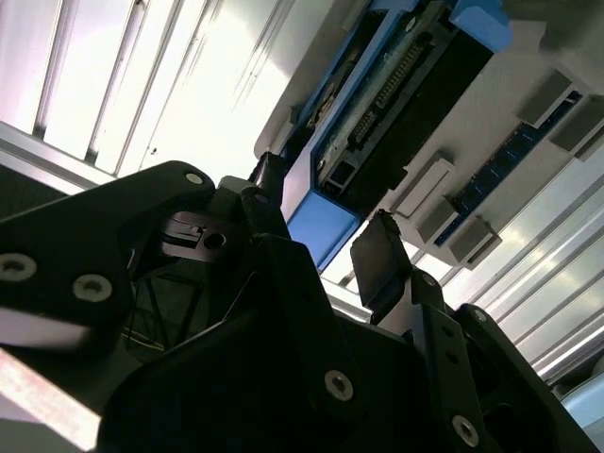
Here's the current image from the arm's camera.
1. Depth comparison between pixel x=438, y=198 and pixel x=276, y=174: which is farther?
Pixel x=438, y=198.
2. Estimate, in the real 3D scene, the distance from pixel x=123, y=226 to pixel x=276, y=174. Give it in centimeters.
7.0 cm
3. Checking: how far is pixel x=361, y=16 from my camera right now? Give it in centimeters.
It's 22.4 cm away.
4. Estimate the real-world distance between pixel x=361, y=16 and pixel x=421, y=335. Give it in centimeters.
They're about 20.3 cm apart.
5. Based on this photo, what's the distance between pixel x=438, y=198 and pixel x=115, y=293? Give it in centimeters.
27.3 cm or so.
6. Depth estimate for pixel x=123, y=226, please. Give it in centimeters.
I'd estimate 7.7 cm.
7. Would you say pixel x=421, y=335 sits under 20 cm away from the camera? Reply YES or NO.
YES.
